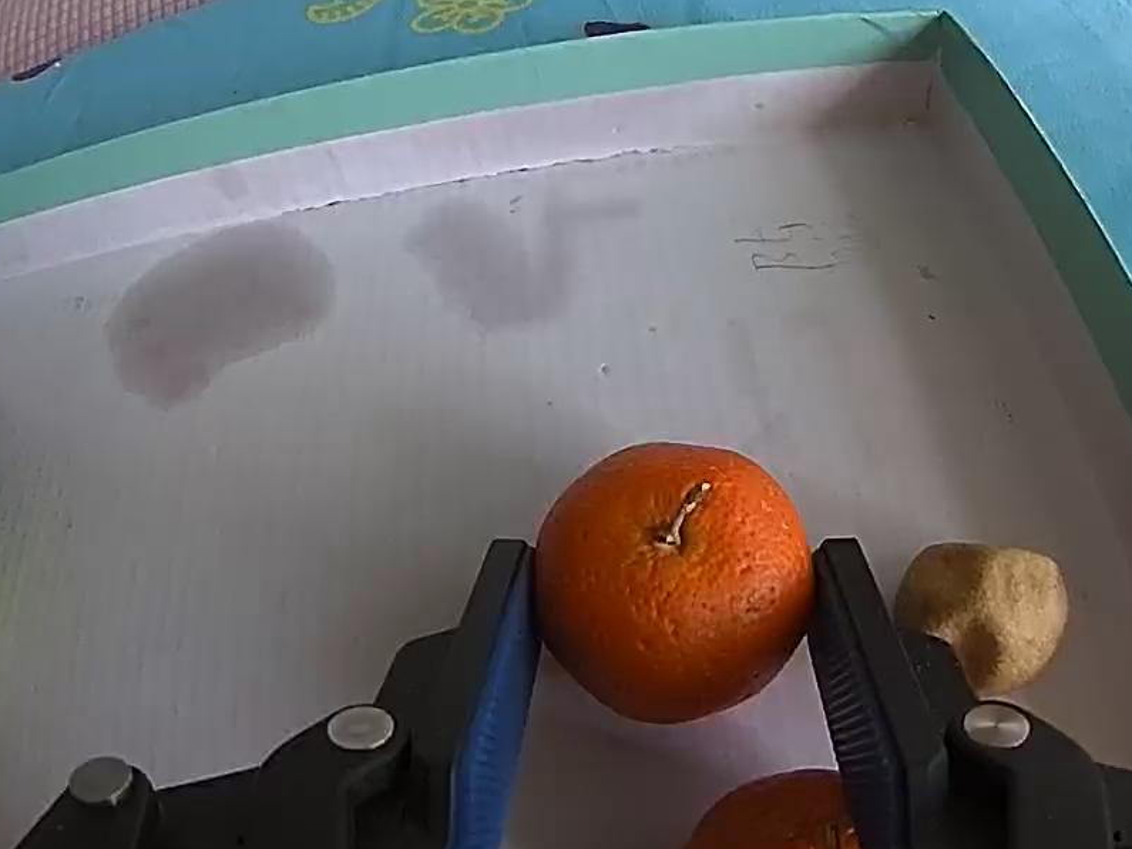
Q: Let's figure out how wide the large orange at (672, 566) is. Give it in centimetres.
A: 3.6 centimetres.
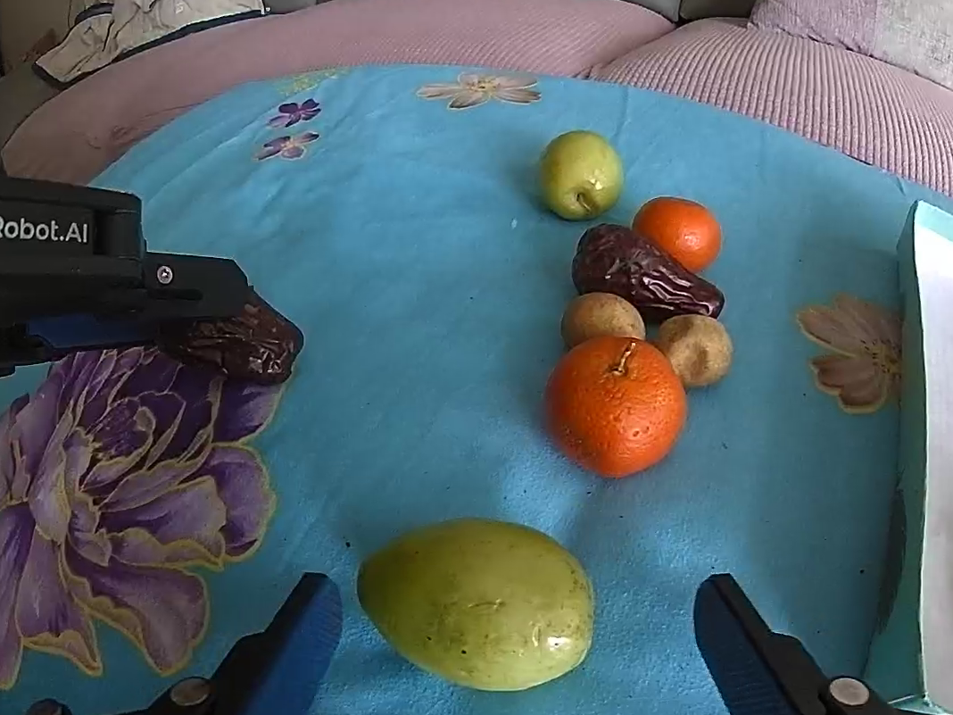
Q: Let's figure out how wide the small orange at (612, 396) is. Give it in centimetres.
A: 3.7 centimetres.
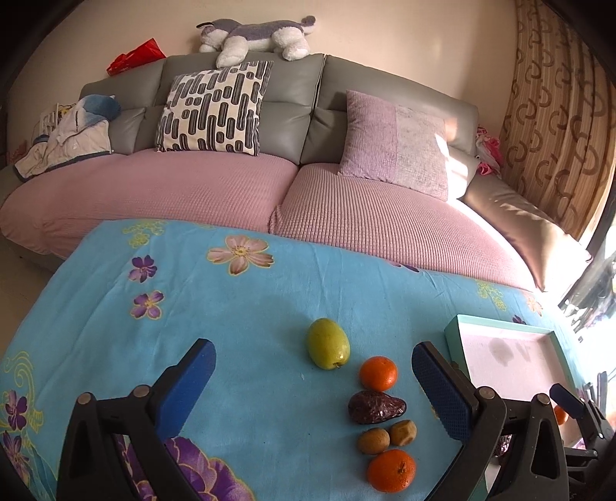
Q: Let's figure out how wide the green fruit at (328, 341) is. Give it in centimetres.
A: 3.7 centimetres.
